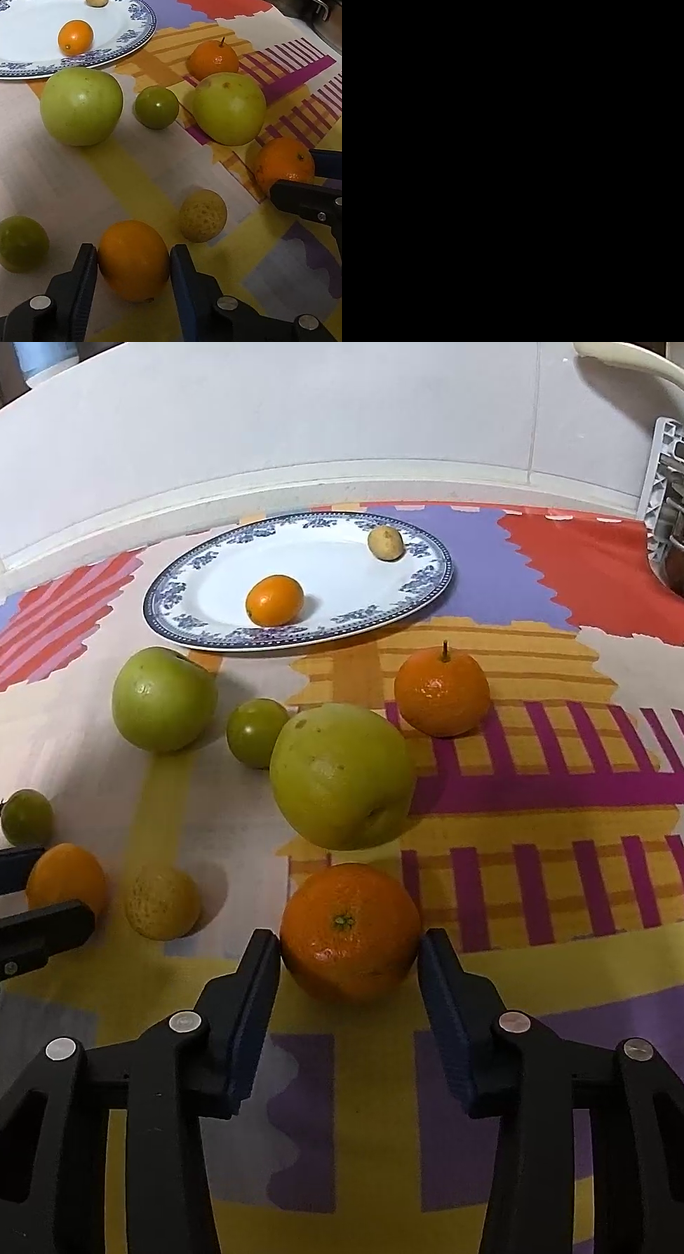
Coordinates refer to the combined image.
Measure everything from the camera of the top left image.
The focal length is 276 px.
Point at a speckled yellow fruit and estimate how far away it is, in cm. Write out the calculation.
Position in the image: (202, 215)
Edges: (202, 189), (202, 242)
Size in pixels = 242 - 189 = 53 px
Actual size: about 2.8 cm
Distance from the camera = focal length * actual size / size in pixels = 276 * 2.8 / 53 = 14.6 cm
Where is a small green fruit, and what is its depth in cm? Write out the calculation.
Position in the image: (157, 107)
Edges: (135, 97), (177, 118)
Size in pixels = sqrt((177 - 135)^2 + (118 - 97)^2) = 47 px
Actual size: about 3.0 cm
Distance from the camera = focal length * actual size / size in pixels = 276 * 3.0 / 47 = 17.6 cm
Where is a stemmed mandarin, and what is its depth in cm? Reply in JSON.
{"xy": [213, 60], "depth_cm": 19.8}
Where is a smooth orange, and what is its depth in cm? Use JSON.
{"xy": [135, 268], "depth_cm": 10.8}
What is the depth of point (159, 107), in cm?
17.1
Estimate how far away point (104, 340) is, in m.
0.117
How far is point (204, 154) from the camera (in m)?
0.179
